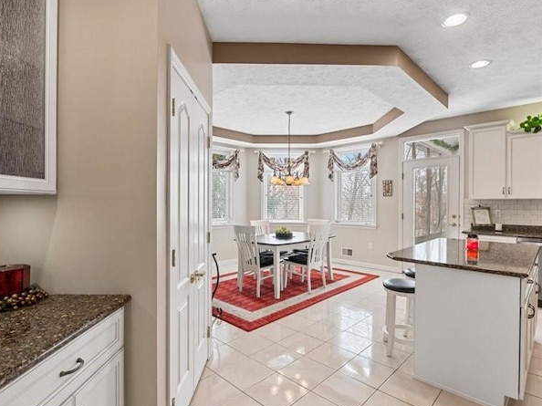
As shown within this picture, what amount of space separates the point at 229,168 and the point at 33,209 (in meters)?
5.11

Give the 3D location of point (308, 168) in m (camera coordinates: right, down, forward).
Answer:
(0.84, -0.76, 6.65)

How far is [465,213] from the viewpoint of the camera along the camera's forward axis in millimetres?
4691

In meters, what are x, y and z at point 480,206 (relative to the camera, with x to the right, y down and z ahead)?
(3.21, 0.06, 4.56)

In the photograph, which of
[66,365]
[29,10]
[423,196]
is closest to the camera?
[66,365]

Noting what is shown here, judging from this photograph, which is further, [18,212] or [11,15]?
[18,212]

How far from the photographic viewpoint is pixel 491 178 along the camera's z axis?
166 inches

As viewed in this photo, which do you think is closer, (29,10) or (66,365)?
(66,365)

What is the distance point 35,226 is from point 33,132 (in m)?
0.44

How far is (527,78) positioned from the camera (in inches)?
132

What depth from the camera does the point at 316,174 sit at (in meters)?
6.87

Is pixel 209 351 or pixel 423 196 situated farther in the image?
pixel 423 196

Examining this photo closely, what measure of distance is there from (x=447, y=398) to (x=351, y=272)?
3.64 meters

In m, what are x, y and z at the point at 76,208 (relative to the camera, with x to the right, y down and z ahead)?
(-0.91, 0.03, 1.45)

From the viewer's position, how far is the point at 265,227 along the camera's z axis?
5773 mm

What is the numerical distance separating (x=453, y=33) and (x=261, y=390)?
126 inches

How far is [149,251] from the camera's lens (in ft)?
4.64

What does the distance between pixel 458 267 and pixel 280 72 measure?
2221 mm

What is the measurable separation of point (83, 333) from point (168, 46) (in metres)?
1.34

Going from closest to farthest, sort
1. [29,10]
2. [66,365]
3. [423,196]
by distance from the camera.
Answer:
[66,365] → [29,10] → [423,196]

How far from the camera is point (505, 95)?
3894mm

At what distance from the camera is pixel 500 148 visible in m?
4.13

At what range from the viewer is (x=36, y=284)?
145 centimetres
